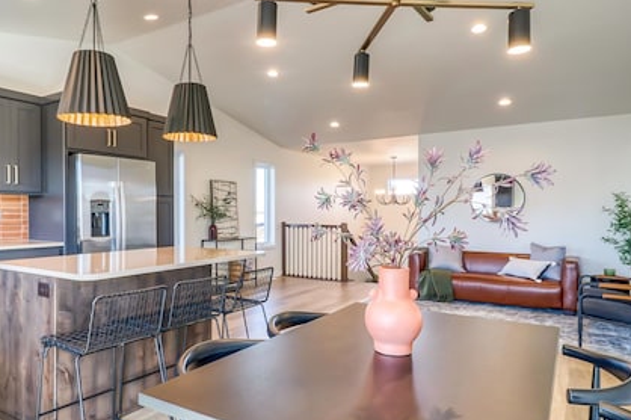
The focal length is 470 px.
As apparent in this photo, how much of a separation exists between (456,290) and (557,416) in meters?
3.56

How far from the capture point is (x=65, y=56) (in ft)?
16.0

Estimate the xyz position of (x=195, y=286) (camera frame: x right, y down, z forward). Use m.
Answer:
(-0.77, 0.49, 2.89)

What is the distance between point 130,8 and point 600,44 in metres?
4.54

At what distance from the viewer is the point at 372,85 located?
6050 mm

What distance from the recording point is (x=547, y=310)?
6.29 metres

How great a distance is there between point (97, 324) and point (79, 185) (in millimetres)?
2161

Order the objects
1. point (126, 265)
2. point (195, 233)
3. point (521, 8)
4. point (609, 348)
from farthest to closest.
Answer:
point (195, 233), point (609, 348), point (126, 265), point (521, 8)

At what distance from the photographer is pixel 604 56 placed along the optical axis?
5.22m

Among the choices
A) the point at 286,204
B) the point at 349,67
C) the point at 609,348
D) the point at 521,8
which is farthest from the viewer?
the point at 286,204

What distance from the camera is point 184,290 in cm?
282

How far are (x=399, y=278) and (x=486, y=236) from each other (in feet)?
20.4

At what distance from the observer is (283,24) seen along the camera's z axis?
16.0 feet

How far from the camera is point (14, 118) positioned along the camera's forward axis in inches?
163

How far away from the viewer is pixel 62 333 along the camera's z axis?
7.89ft

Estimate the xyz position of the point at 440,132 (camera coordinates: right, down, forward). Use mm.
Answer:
(1887, -1195, 7556)

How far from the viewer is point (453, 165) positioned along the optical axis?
744 centimetres

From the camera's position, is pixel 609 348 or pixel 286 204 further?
pixel 286 204

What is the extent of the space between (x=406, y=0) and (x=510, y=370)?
5.14ft

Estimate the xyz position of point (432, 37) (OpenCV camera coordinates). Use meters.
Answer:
(1.15, -1.74, 4.95)

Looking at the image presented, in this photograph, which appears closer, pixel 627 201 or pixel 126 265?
pixel 126 265

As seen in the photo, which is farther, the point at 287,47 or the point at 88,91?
the point at 287,47

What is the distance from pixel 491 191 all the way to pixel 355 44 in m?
3.33
